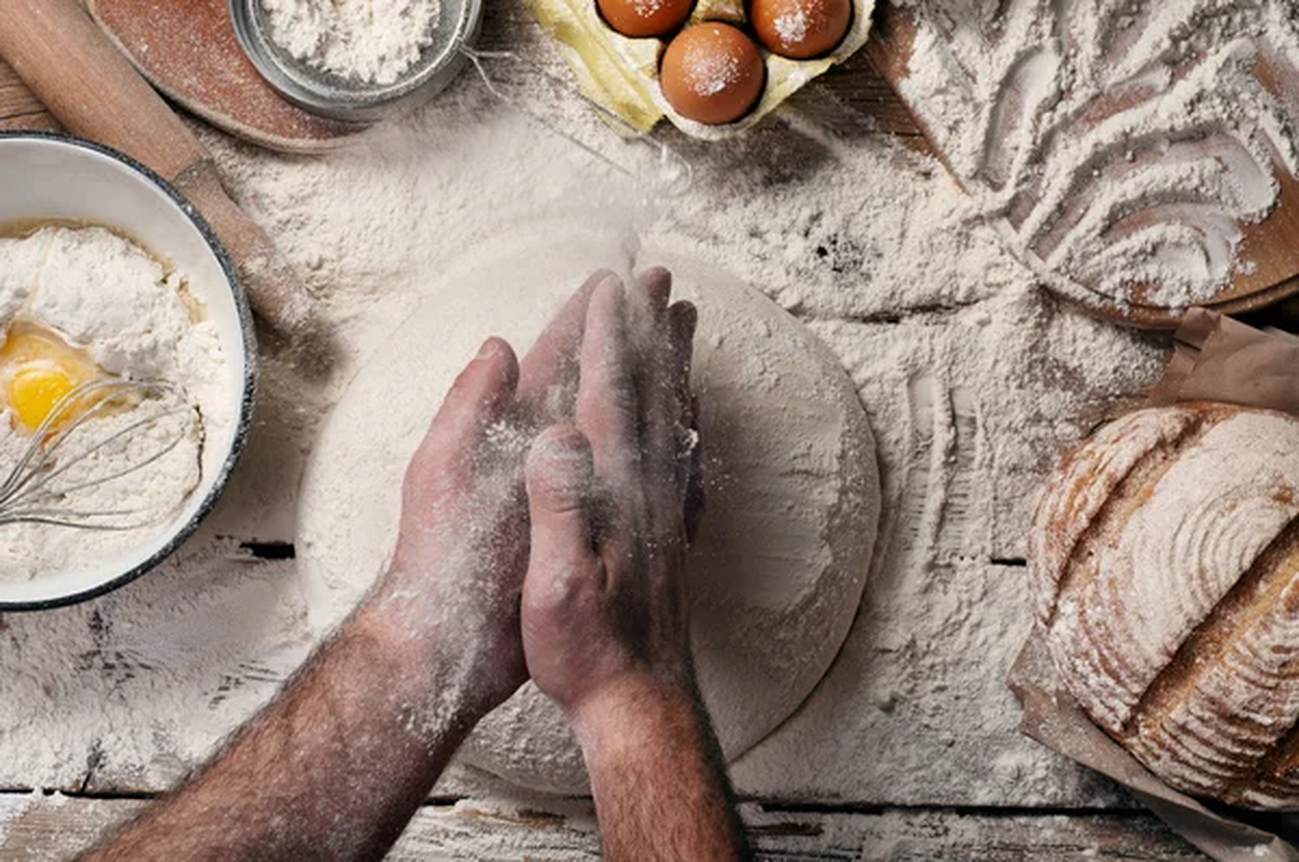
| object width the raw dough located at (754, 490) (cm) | 24 |
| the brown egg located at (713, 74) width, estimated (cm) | 5 |
